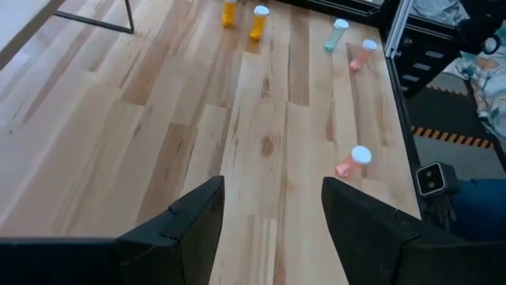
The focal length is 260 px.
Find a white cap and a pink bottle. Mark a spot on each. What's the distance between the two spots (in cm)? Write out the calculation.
White cap: pixel (360, 153), depth ≈ 35.6 cm
Pink bottle: pixel (369, 47), depth ≈ 49.0 cm
Gap in the image plane ≈ 21.4 cm
Depth gap = 49.0 − 35.6 = 13.4 cm
Straight-line distance = √(gap in the image plane² + depth gap²) = √(21.4² + 13.4²) = 25.2 cm
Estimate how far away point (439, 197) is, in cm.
38.1
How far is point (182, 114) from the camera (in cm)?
40.1
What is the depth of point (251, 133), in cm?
41.0
